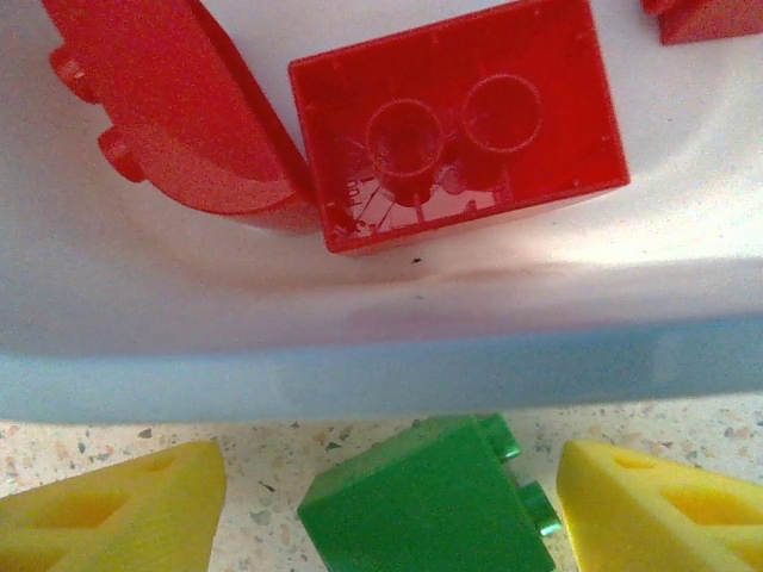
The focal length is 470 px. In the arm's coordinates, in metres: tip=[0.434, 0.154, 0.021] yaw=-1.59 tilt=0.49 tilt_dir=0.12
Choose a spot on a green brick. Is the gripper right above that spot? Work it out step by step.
Green brick: pixel (427, 501)
Going straight down, the gripper lands at: (390, 464)
Error right in the picture ≈ 0.007 m
Error up in the picture ≈ -0.004 m
Picture right, in the arm's axes = (cos(yaw), sin(yaw)) = (cos(-1.59), sin(-1.59)) = (-0.019, -1.000)
Picture up, in the arm's axes = (-sin(yaw), cos(yaw)) = (1.000, -0.019)
Move = error right · picture right + error up · picture up = 0.007 · (-0.019, -1.000) + (-0.004) · (1.000, -0.019) = (-0.004, -0.007) m
New position = tip + move = (0.434, 0.154) + (-0.004, -0.007) = (0.430, 0.147) m
Distance to move = √((-0.004)² + (-0.007)²) = 0.008 m
Lined up (within 0.02 m)? 0.008 < 0.02, so yes
